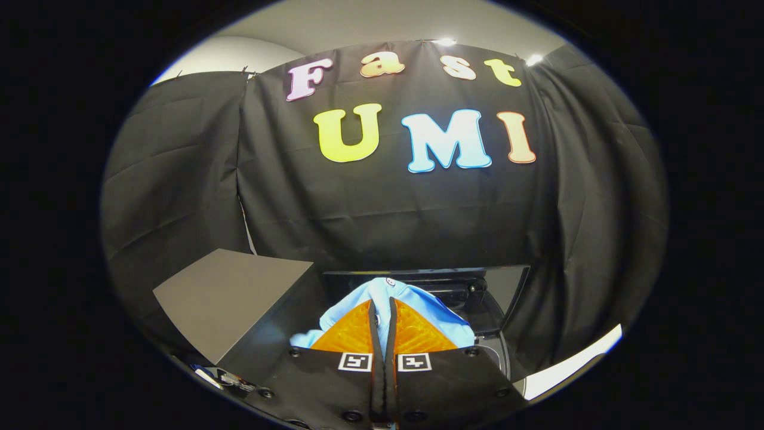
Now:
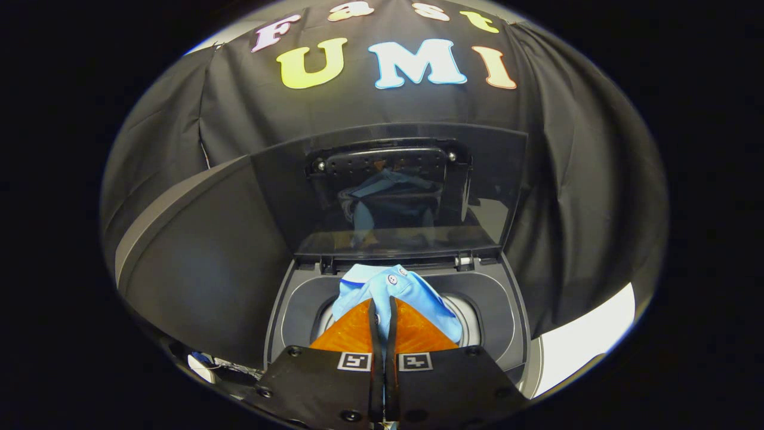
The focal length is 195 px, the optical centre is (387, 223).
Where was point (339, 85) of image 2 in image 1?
[374, 164]
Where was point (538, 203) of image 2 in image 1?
[547, 272]
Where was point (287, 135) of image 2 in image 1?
[326, 211]
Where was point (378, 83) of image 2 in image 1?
[411, 166]
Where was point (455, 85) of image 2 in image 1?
[480, 168]
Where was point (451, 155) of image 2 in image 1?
[474, 286]
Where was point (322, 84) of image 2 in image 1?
[359, 160]
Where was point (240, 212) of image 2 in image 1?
[309, 307]
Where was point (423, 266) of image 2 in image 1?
hidden
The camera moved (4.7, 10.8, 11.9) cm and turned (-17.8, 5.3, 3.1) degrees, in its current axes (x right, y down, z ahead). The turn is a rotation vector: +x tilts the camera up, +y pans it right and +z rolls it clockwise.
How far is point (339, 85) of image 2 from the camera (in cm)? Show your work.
In image 1: (374, 164)
Lens distortion: too large to triangulate
Depth by eye: about 57.7 cm
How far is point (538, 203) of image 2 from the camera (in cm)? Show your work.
In image 1: (547, 272)
Lens distortion: too large to triangulate
Depth by eye: about 73.7 cm
